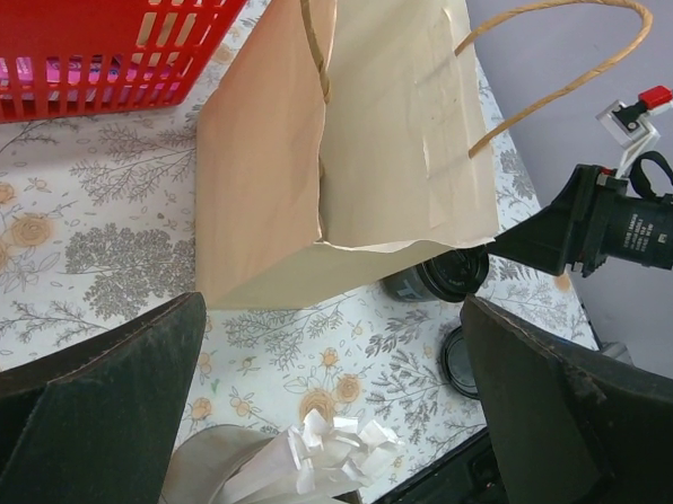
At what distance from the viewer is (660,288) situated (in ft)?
2.148

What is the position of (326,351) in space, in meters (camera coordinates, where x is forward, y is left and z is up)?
(0.473, 0.010, -0.106)

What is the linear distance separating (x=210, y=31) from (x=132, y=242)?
0.654 feet

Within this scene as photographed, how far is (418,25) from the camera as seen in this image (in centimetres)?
33.2

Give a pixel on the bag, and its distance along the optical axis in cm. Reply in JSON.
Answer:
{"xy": [347, 135], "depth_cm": 41.1}

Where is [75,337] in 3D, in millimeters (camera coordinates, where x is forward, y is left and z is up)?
(368, 219, -72)

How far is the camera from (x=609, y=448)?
7.0 centimetres

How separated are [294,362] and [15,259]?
0.263m

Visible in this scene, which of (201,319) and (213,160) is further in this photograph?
(213,160)

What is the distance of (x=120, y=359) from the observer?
9.3 centimetres

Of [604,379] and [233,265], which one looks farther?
[233,265]

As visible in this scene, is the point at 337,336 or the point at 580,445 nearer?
the point at 580,445

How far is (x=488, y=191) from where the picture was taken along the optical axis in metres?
0.265

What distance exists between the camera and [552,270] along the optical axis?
411 millimetres

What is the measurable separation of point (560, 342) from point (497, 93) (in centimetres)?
78.2

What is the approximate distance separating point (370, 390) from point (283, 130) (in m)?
0.323

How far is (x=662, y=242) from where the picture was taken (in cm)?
35.9

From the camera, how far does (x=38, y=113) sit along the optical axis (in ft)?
1.242
